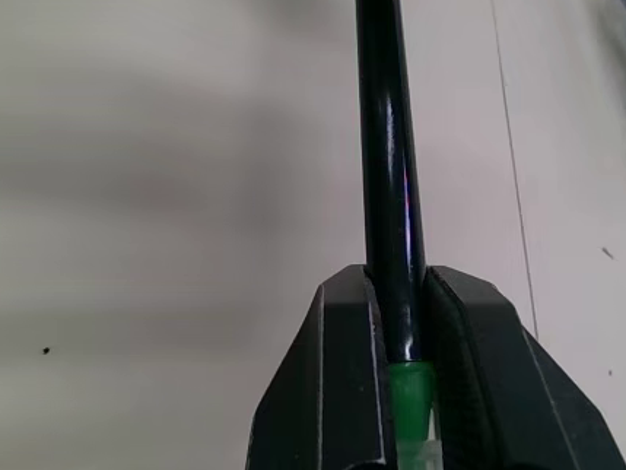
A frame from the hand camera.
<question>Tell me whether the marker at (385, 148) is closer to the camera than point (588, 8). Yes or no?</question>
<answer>Yes.</answer>
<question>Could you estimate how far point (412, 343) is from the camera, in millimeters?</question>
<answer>Approximately 88 millimeters.</answer>
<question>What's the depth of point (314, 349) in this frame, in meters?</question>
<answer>Approximately 0.070 meters.</answer>
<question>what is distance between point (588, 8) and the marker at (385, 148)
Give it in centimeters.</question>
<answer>Approximately 41.0 centimeters.</answer>
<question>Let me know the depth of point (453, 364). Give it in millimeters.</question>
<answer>Approximately 73 millimeters.</answer>
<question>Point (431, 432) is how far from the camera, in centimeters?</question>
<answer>Approximately 8.3 centimeters.</answer>
